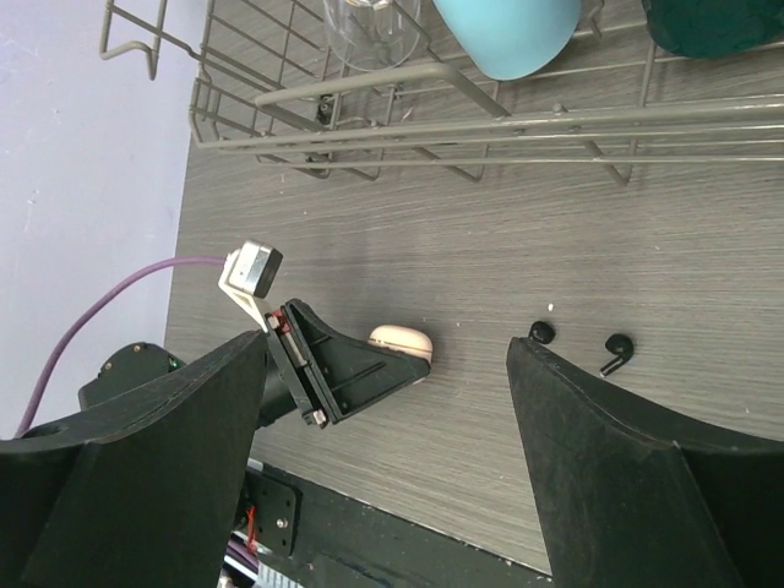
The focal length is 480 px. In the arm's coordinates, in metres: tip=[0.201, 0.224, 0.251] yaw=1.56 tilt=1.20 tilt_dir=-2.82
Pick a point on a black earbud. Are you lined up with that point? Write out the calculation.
Black earbud: pixel (619, 343)
Where the gripper would land if it went straight down: (611, 372)
Error right in the picture ≈ 0.009 m
Error up in the picture ≈ 0.018 m
Picture right, in the arm's axes = (cos(yaw), sin(yaw)) = (cos(1.56), sin(1.56)) = (0.011, 1.000)
Picture up, in the arm's axes = (-sin(yaw), cos(yaw)) = (-1.000, 0.011)
Move = error right · picture right + error up · picture up = 0.009 · (0.011, 1.000) + 0.018 · (-1.000, 0.011) = (-0.018, 0.009) m
Goal = tip + move = (0.201, 0.224) + (-0.018, 0.009) = (0.183, 0.233) m
Distance to move = √((-0.018)² + 0.009²) = 0.02012 m
Lined up (within 0.02 m)? 0.02012 ≥ 0.02, so no
